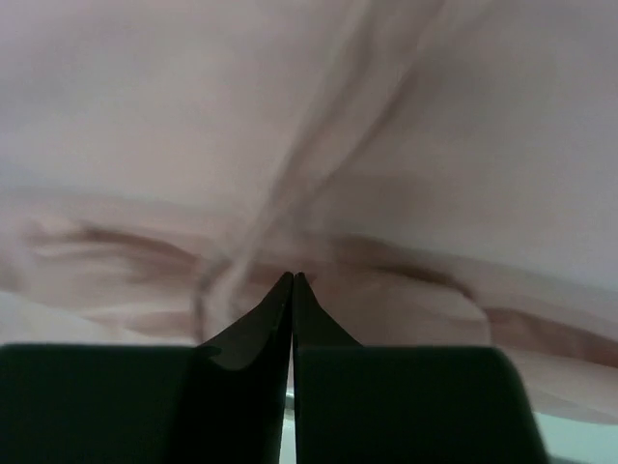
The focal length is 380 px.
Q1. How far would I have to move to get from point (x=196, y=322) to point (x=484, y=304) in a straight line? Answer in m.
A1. 0.167 meters.

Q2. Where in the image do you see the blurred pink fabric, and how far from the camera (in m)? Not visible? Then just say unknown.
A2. (x=435, y=145), 0.165 meters

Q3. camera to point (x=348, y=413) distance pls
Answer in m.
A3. 0.030 meters.

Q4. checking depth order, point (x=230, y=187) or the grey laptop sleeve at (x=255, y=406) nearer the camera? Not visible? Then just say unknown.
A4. unknown

